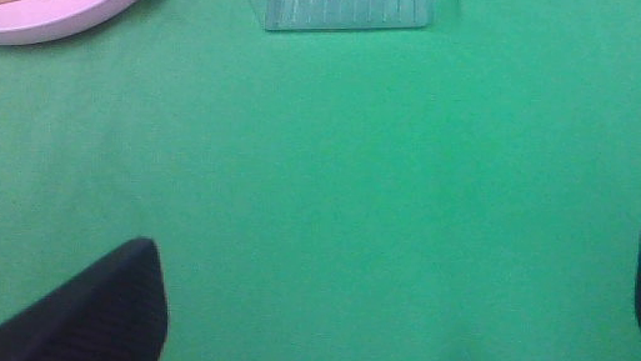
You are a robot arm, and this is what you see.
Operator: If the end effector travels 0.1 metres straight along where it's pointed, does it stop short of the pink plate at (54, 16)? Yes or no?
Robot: yes
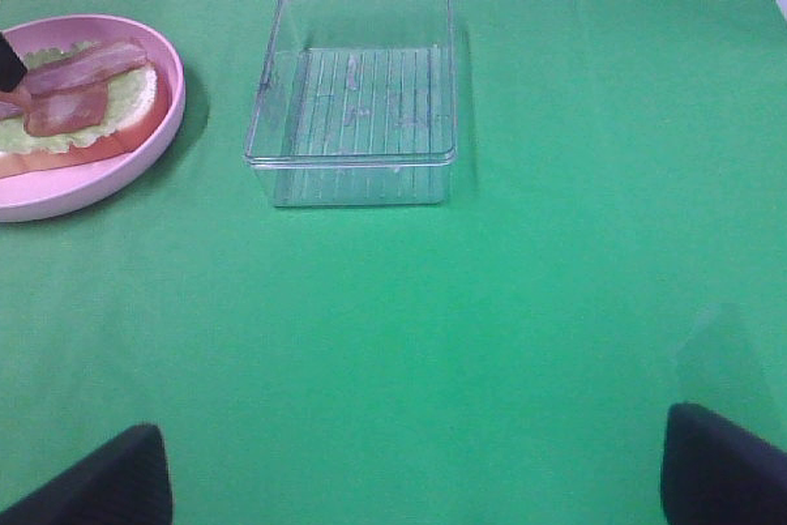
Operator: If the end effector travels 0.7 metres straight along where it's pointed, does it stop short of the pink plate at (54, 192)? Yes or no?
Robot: no
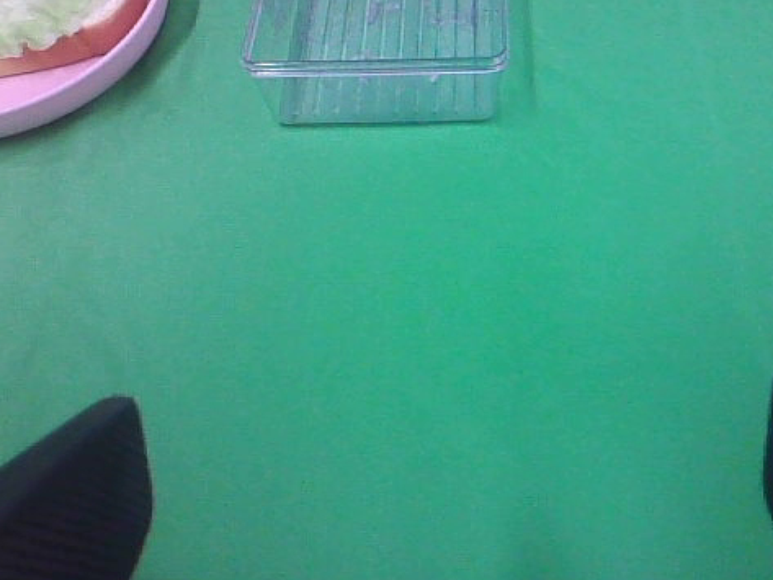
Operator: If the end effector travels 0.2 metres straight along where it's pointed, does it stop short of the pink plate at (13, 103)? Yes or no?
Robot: yes
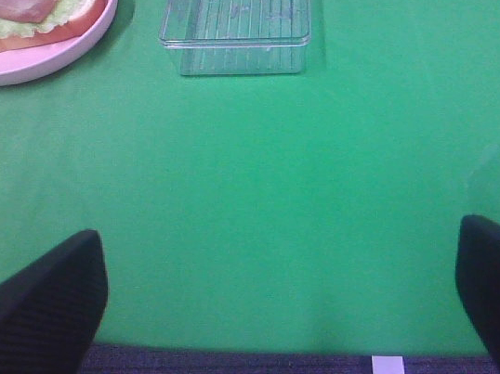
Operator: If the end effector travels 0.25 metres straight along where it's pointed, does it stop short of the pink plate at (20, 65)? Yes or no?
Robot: yes
